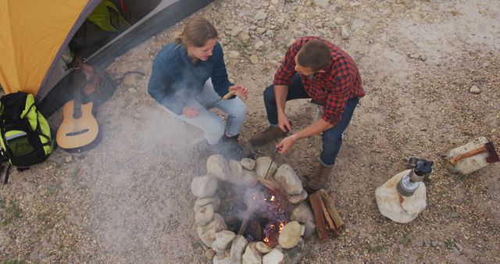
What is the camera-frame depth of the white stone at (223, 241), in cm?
305.7
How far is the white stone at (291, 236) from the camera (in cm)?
296.1
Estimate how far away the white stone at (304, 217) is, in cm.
329.9
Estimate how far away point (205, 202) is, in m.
3.36
